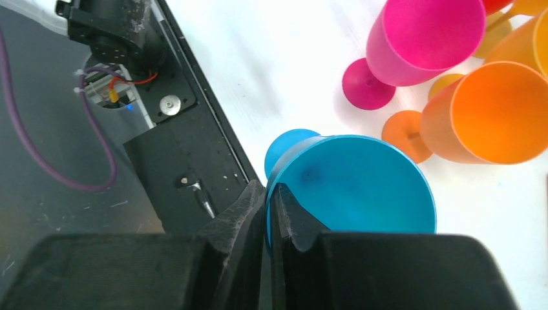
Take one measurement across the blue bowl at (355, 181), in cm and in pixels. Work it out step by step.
Actual span ≈ 7.3 cm
Edges: (267, 193), (426, 180)
Span in the image = √((426 − 267)² + (193 − 180)²) = 160 px
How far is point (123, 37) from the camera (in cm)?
27.1
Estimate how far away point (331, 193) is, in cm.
16.8
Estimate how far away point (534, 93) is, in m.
0.226
